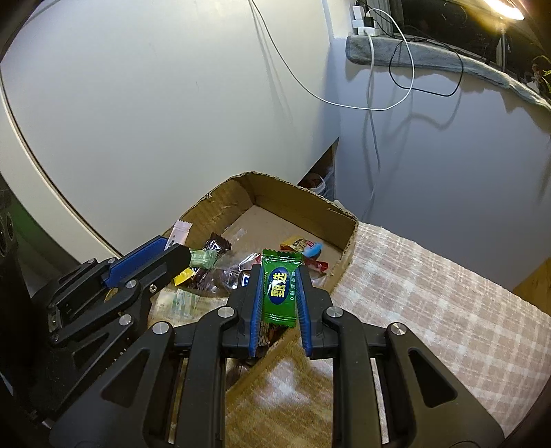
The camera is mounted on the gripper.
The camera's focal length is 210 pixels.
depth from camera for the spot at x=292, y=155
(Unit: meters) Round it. around 0.45 m
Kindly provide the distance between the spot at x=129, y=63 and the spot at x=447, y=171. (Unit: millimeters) around 708 mm
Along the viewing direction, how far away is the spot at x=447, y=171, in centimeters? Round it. around 45 cm
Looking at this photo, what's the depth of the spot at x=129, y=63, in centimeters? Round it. around 14 cm
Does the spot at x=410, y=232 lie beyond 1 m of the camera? no
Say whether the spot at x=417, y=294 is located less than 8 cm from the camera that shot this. no
